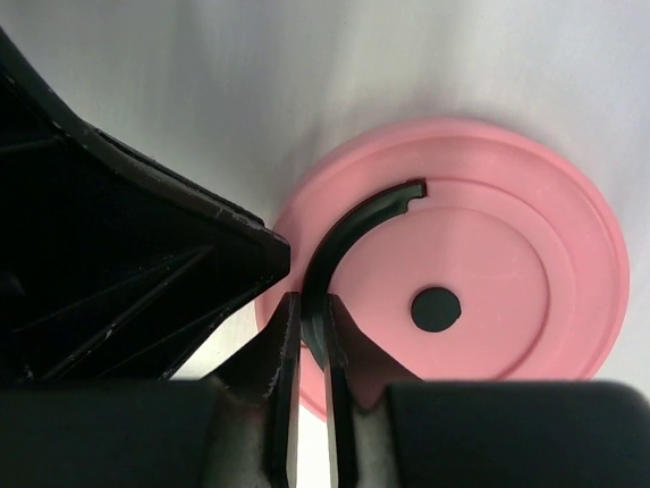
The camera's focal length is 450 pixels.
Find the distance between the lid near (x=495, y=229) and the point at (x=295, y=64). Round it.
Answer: The direct distance between the lid near (x=495, y=229) and the point at (x=295, y=64) works out to 8 centimetres.
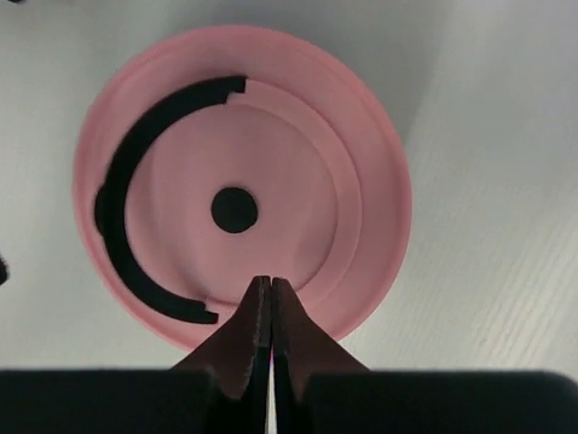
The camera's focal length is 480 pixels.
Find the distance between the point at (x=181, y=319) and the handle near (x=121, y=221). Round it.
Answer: The direct distance between the point at (x=181, y=319) and the handle near (x=121, y=221) works out to 4 centimetres.
